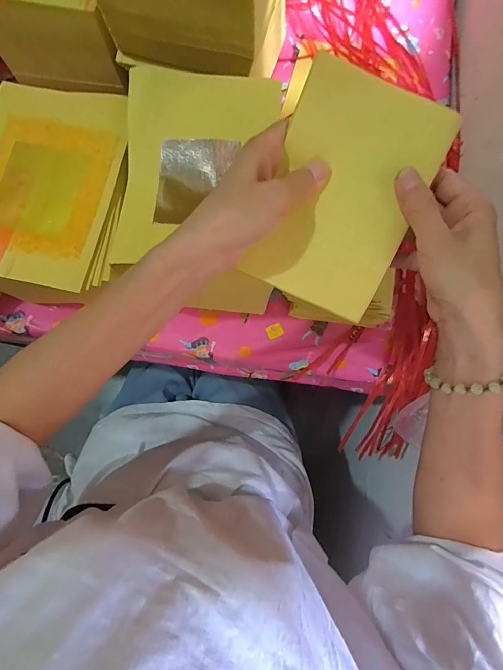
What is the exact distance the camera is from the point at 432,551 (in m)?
0.295

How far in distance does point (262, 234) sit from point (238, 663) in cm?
25.3

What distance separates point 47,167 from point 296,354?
0.361 m

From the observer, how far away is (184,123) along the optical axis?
385 millimetres

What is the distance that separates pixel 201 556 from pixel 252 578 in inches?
1.47

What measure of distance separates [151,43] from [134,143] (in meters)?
0.109

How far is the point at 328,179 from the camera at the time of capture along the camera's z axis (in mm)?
274

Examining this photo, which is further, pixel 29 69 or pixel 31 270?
pixel 29 69

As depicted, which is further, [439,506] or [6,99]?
[6,99]

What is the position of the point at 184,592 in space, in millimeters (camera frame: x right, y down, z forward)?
(-40, 154, 214)

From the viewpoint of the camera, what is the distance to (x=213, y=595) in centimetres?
21.6

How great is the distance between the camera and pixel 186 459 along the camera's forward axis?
472mm

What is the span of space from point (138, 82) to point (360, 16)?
17.40 inches

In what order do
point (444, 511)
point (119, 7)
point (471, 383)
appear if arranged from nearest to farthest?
point (471, 383)
point (444, 511)
point (119, 7)

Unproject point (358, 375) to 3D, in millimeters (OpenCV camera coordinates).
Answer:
(141, 53, 471)

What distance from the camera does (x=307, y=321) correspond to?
48.3cm

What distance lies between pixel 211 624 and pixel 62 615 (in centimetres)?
7.9

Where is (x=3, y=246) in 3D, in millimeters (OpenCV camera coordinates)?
(-259, -92, 375)

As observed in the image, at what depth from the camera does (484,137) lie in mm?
498

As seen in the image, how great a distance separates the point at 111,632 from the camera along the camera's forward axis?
18.1cm

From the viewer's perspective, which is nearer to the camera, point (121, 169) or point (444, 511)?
point (444, 511)

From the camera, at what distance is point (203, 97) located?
0.381 m

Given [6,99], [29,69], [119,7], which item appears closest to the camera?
[119,7]
